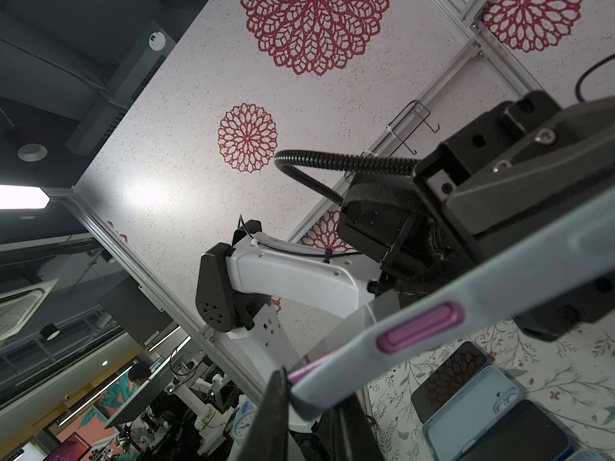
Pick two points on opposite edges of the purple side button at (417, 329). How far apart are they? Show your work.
Real size ≈ 2.3 cm
Endpoints: (379, 349), (462, 308)
Size in the image = √((462 - 379)² + (349 - 308)²) = 93 px
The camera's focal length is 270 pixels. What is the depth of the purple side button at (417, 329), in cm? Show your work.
Depth = focal length · real size / size in the image = 270 · 2.3 / 93 = 6.7 cm
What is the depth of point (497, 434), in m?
0.34
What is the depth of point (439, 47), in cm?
66.6
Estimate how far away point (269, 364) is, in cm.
39.7
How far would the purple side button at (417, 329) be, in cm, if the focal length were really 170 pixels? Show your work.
Depth = focal length · real size / size in the image = 170 · 2.3 / 93 = 4.2 cm
